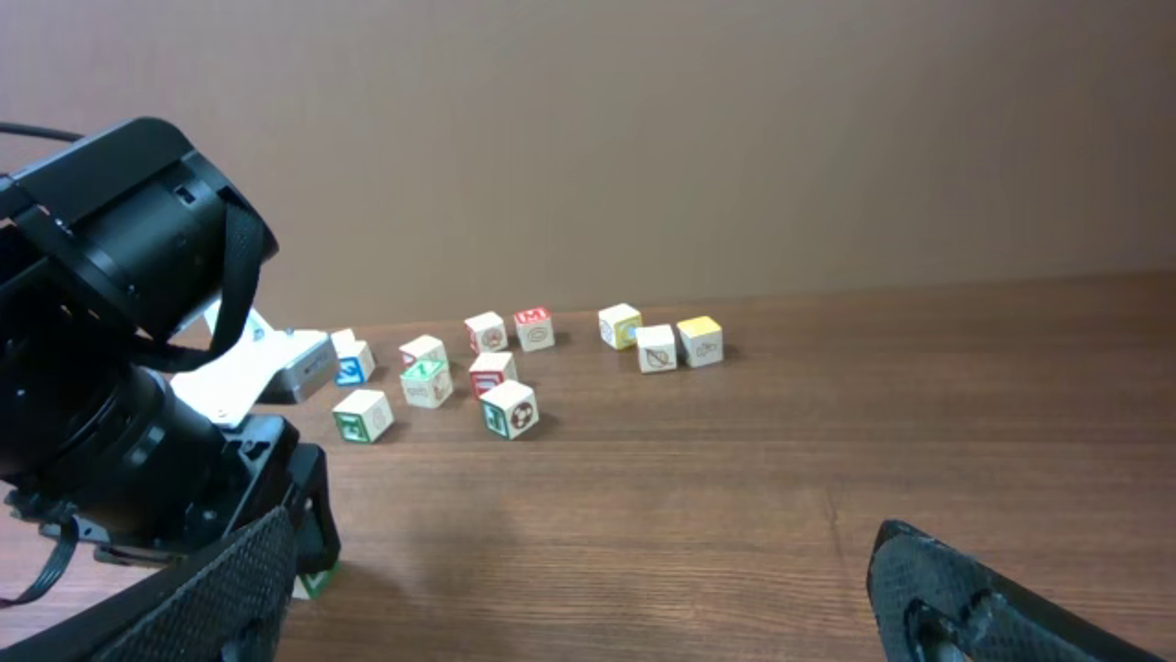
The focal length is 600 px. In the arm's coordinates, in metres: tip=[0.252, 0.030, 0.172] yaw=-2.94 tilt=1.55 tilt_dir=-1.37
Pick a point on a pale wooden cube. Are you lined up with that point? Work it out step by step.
Pale wooden cube: at (508, 401)
Spot straight below the gripper: below the image
Offset right in the image: about -0.076 m
Offset up in the image: about 0.305 m
Image right, in the arm's axes = (cos(yaw), sin(yaw)) = (cos(-2.94), sin(-2.94)) = (-0.980, -0.200)
Image up, in the arm's axes = (-sin(yaw), cos(yaw)) = (0.200, -0.980)
Move = offset right * image right + offset up * image up = -0.076 * (-0.980, -0.200) + 0.305 * (0.200, -0.980) = (0.135, -0.284) m
Goal = tip + move = (0.252, 0.030) + (0.135, -0.284) = (0.387, -0.254) m
Length of the move = sqrt(0.135^2 + (-0.284)^2) = 0.314 m
Lined up (within 0.02 m)? 0.314 >= 0.02, so no
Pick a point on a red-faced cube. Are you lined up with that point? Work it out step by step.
Red-faced cube: at (491, 368)
Spot straight below the gripper: below the image
Offset right in the image: about -0.097 m
Offset up in the image: about 0.357 m
Image right, in the arm's axes = (cos(yaw), sin(yaw)) = (cos(-2.94), sin(-2.94)) = (-0.980, -0.200)
Image up, in the arm's axes = (-sin(yaw), cos(yaw)) = (0.200, -0.980)
Move = offset right * image right + offset up * image up = -0.097 * (-0.980, -0.200) + 0.357 * (0.200, -0.980) = (0.166, -0.330) m
Goal = tip + move = (0.252, 0.030) + (0.166, -0.330) = (0.418, -0.300) m
Length of the move = sqrt(0.166^2 + (-0.330)^2) = 0.369 m
Lined up (within 0.02 m)? 0.369 >= 0.02, so no
